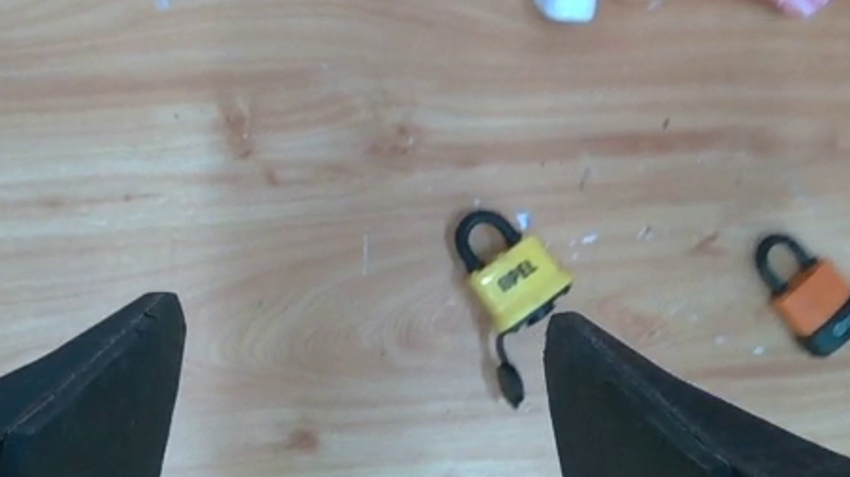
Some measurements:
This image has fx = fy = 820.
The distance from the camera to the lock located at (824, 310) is 47 cm.
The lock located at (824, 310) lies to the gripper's right.
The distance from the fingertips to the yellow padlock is 30 cm.
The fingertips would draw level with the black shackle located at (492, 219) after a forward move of 21 cm.
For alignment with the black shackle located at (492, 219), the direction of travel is right.
